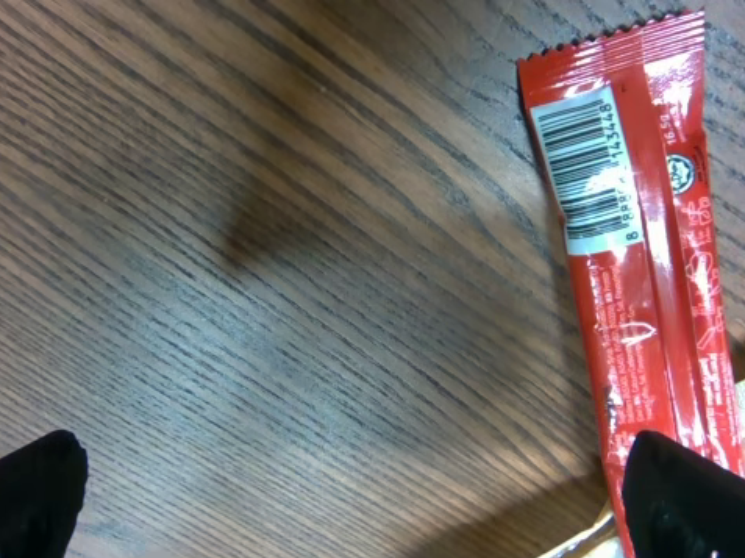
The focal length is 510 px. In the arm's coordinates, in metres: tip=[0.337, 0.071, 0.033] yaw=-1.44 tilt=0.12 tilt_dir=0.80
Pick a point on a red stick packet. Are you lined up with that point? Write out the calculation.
Red stick packet: pixel (614, 86)
Going straight down, the gripper lands at: (355, 357)
Offset right in the image ≈ 0.050 m
Offset up in the image ≈ 0.067 m
Image right, in the arm's axes = (cos(yaw), sin(yaw)) = (cos(-1.44), sin(-1.44)) = (0.130, -0.991)
Image up, in the arm's axes = (-sin(yaw), cos(yaw)) = (0.991, 0.130)
Move = offset right × image right + offset up × image up = 0.050 × (0.130, -0.991) + 0.067 × (0.991, 0.130) = (0.073, -0.041) m
Target = tip + move = (0.337, 0.071) + (0.073, -0.041) = (0.410, 0.030) m
Distance to move = √(0.073² + (-0.041)²) = 0.084 m
Lined up (within 0.02 m)? 0.084 ≥ 0.02, so no
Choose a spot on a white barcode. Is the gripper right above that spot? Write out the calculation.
White barcode: pixel (580, 130)
Going straight down, the gripper lands at: (355, 357)
Offset right in the image ≈ 0.045 m
Offset up in the image ≈ 0.059 m
Image right, in the arm's axes = (cos(yaw), sin(yaw)) = (cos(-1.44), sin(-1.44)) = (0.130, -0.991)
Image up, in the arm's axes = (-sin(yaw), cos(yaw)) = (0.991, 0.130)
Move = offset right × image right + offset up × image up = 0.045 × (0.130, -0.991) + 0.059 × (0.991, 0.130) = (0.064, -0.037) m
Target = tip + move = (0.337, 0.071) + (0.064, -0.037) = (0.401, 0.034) m
Distance to move = √(0.064² + (-0.037)²) = 0.074 m
Lined up (within 0.02 m)? 0.074 ≥ 0.02, so no
